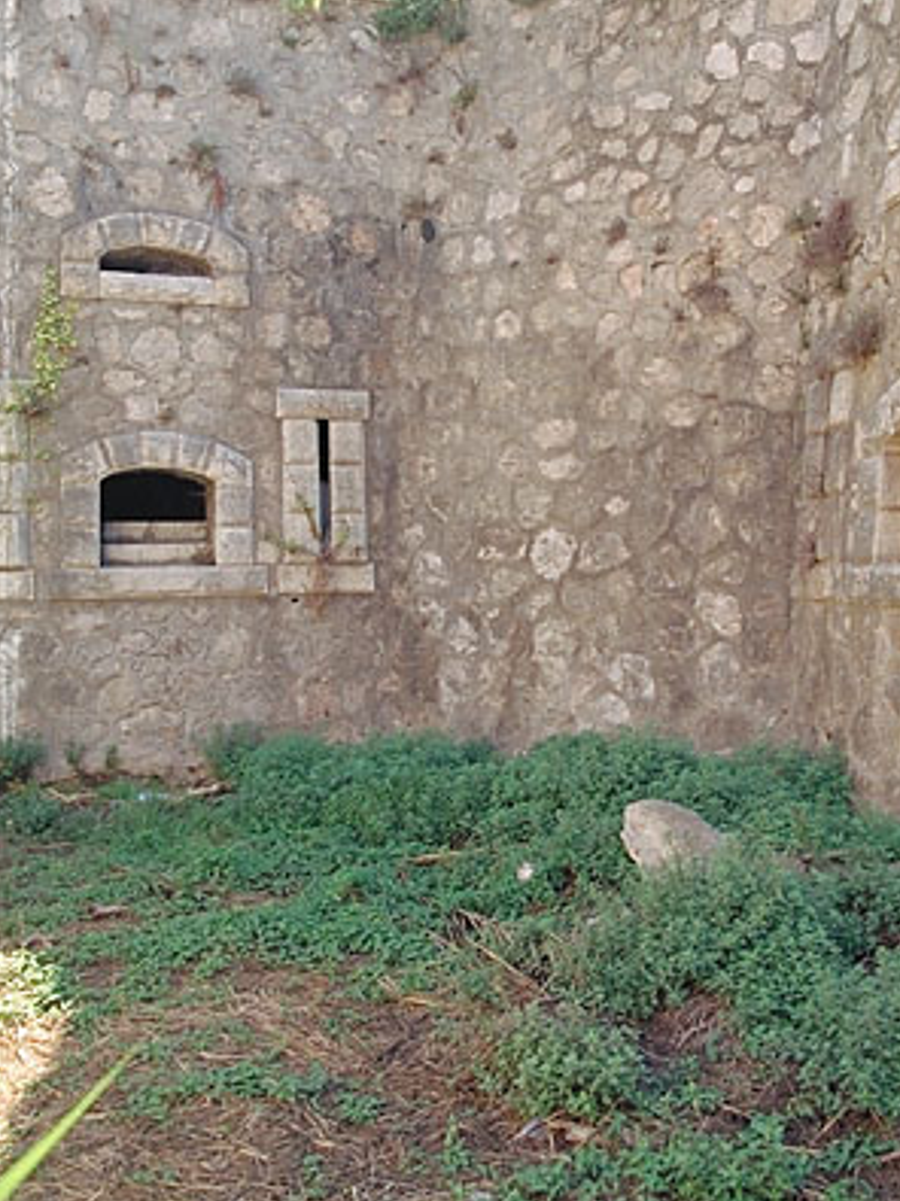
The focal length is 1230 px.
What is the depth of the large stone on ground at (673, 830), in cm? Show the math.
Opposite edges: (619, 838), (726, 838)
True size ≈ 38.9 cm
Apparent size = 726 − 619 = 107 px
Distance from the camera = focal length × true size ÷ apparent size = 1230 × 38.9 ÷ 107 = 447.2 cm
